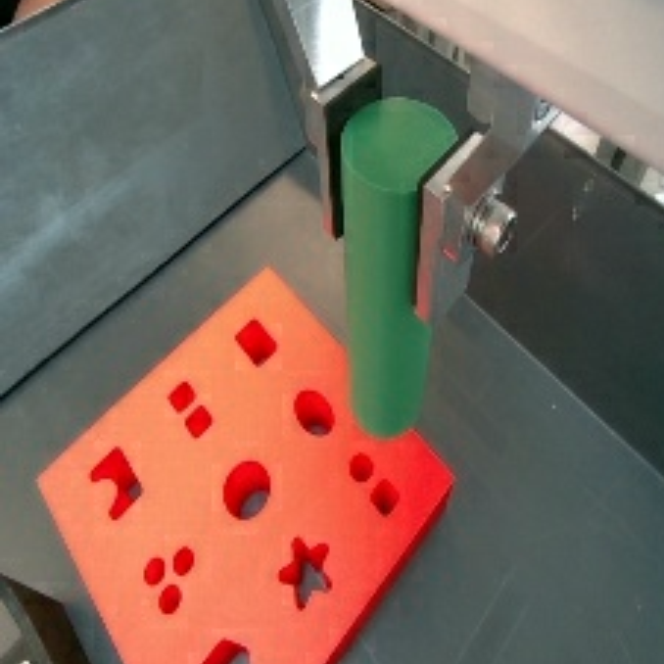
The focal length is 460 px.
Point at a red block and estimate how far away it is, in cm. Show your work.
Location: (230, 515)
Edge pixels: (124, 399), (346, 642)
Span in pixels = sqrt((346 - 124)^2 + (642 - 399)^2) = 329 px
Real span: about 22.9 cm
Depth = focal length * real span / span in pixels = 460 * 22.9 / 329 = 32.0 cm
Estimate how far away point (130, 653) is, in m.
0.30
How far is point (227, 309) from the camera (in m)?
0.41
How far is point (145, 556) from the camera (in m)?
0.32
